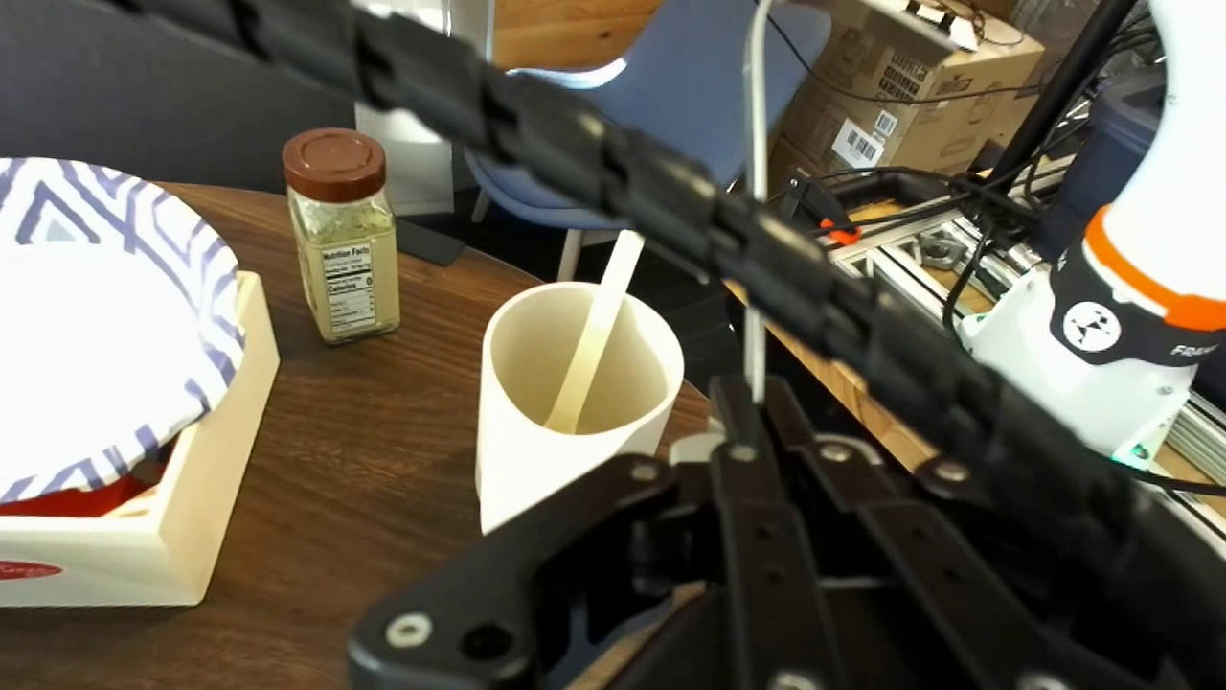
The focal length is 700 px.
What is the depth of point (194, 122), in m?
1.301
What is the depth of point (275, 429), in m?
0.346
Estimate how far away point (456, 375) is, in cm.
38.9
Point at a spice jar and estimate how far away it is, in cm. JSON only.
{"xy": [346, 259], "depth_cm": 34.7}
